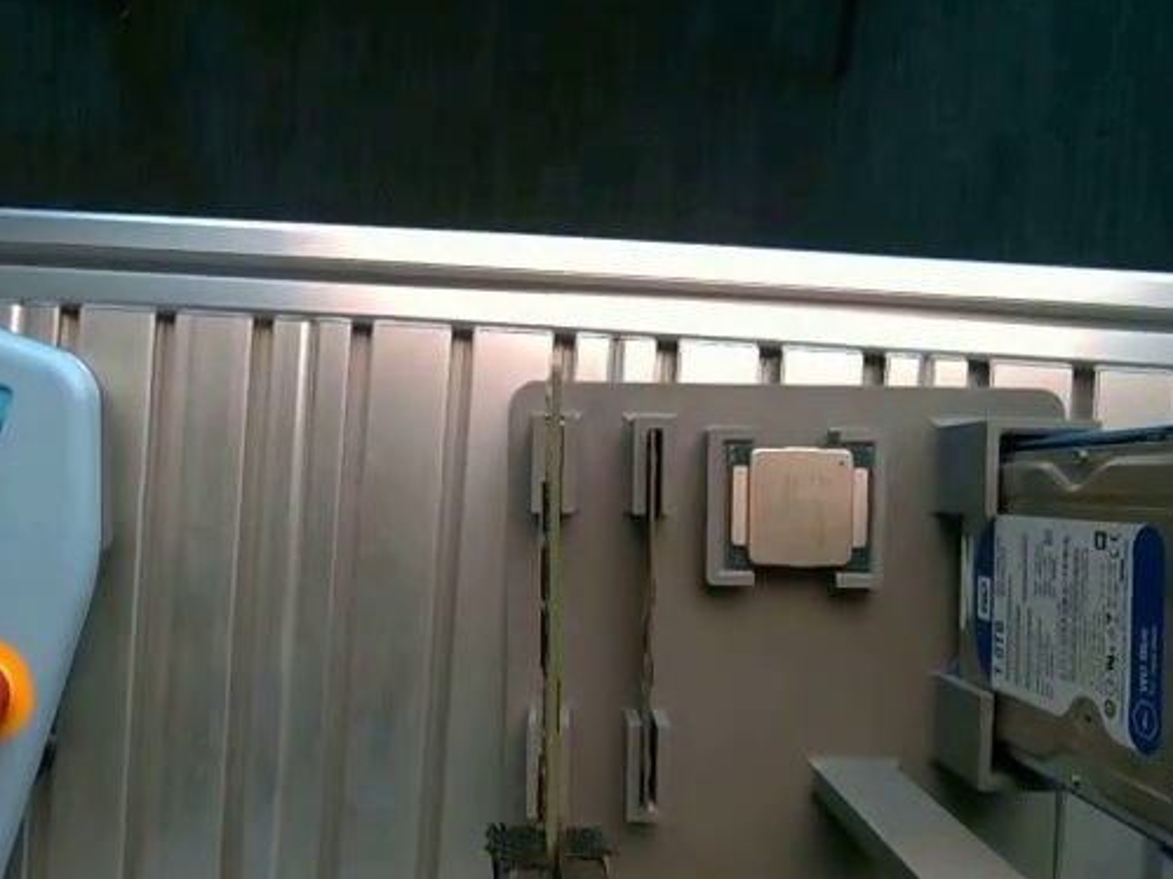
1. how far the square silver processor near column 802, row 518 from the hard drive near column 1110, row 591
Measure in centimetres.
10.5
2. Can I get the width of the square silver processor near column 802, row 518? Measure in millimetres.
38
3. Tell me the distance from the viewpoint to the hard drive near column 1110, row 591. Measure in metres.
0.251
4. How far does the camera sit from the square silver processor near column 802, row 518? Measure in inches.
13.3
